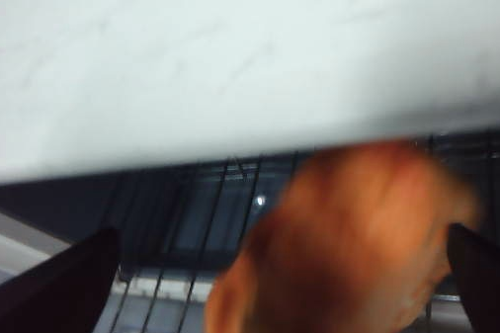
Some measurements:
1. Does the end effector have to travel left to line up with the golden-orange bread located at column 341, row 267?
no
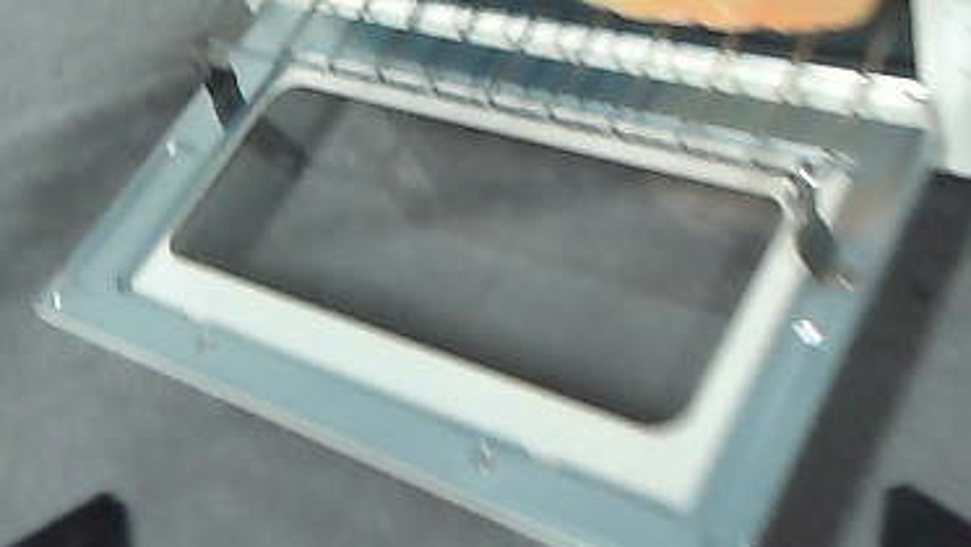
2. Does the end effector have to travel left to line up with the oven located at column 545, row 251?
no
